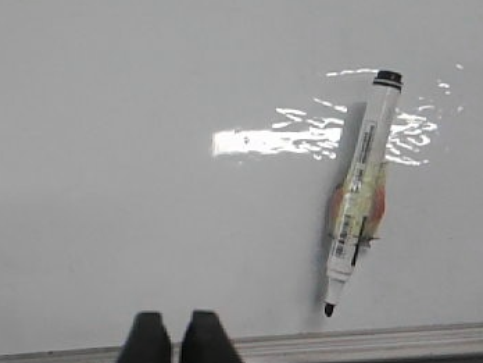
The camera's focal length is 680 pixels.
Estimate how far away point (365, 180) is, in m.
0.368
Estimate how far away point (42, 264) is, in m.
0.387
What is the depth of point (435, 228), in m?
0.392
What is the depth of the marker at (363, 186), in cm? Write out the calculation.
Physical size ≈ 12.2 cm
Edges: (325, 297), (400, 82)
Apparent size = √((400 − 325)² + (297 − 82)²) = 228 px
Distance = focal length × physical size ÷ apparent size = 680 × 12.2 ÷ 228 = 36.4 cm
